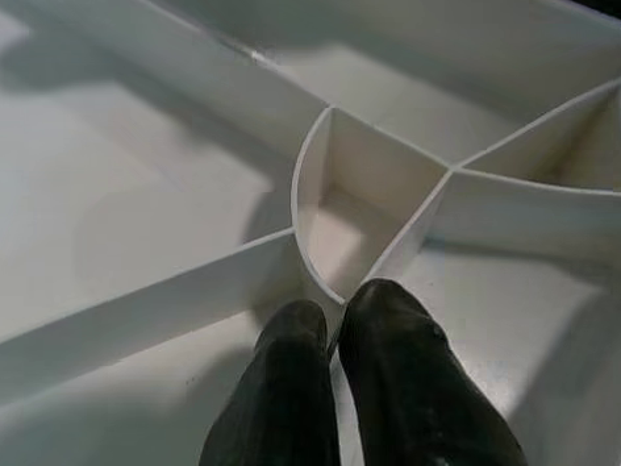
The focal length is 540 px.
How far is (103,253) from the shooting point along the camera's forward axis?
15.1 cm

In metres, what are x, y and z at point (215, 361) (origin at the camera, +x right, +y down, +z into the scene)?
(-0.024, 0.032, 0.131)

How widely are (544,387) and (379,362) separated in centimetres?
6.7

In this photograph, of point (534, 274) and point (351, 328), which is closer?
point (351, 328)

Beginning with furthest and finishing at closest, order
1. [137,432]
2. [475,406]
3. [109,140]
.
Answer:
1. [109,140]
2. [137,432]
3. [475,406]

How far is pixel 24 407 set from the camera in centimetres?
13.0

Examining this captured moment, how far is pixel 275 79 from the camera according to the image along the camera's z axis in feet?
0.54

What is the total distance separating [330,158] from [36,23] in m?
0.13

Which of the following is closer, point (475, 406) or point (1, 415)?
point (475, 406)

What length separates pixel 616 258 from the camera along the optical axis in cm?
13.1

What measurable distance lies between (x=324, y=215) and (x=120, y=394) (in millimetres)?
72

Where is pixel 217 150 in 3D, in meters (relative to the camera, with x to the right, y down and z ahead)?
(-0.029, -0.025, 0.166)

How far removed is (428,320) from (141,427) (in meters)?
0.08

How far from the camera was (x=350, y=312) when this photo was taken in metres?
0.09

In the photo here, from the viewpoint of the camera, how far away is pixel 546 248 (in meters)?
0.13

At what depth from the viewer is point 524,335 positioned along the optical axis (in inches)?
4.95

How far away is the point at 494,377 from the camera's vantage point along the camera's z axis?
0.404ft

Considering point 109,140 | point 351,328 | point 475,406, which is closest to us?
point 475,406

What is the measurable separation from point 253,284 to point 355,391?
0.05 m

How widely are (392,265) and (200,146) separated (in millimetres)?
77

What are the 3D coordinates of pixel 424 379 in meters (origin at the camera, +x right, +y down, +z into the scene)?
(0.014, 0.019, 0.068)

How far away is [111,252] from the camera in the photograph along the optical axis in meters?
0.15

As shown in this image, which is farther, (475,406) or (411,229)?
(411,229)
